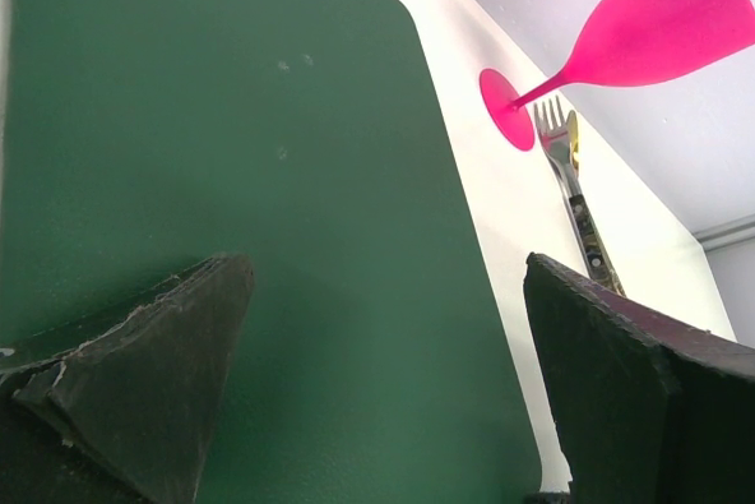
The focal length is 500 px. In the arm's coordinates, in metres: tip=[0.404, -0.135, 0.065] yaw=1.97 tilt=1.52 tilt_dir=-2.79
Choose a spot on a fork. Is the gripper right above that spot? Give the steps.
Fork: pixel (551, 126)
Going straight down, the gripper lands at: (288, 306)
Offset right in the image ≈ 0.229 m
Offset up in the image ≈ 0.234 m
Image right, in the arm's axes = (cos(yaw), sin(yaw)) = (cos(1.97), sin(1.97)) = (-0.389, 0.921)
Image up, in the arm's axes = (-sin(yaw), cos(yaw)) = (-0.921, -0.389)
Move = offset right × image right + offset up × image up = 0.229 × (-0.389, 0.921) + 0.234 × (-0.921, -0.389) = (-0.305, 0.120) m
Goal = tip + move = (0.404, -0.135) + (-0.305, 0.120) = (0.099, -0.015) m
Length of the move = √((-0.305)² + 0.120²) = 0.328 m
Lined up (within 0.02 m)? 0.328 ≥ 0.02, so no
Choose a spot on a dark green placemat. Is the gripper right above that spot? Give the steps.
Dark green placemat: pixel (219, 92)
Going straight down, the gripper lands at: (288, 306)
Offset right in the image ≈ -0.046 m
Offset up in the image ≈ 0.071 m
Image right, in the arm's axes = (cos(yaw), sin(yaw)) = (cos(1.97), sin(1.97)) = (-0.389, 0.921)
Image up, in the arm's axes = (-sin(yaw), cos(yaw)) = (-0.921, -0.389)
Move = offset right × image right + offset up × image up = -0.046 × (-0.389, 0.921) + 0.071 × (-0.921, -0.389) = (-0.047, -0.070) m
Goal = tip + move = (0.404, -0.135) + (-0.047, -0.070) = (0.357, -0.205) m
Length of the move = √((-0.047)² + (-0.070)²) = 0.084 m
Lined up (within 0.02 m)? 0.084 ≥ 0.02, so no
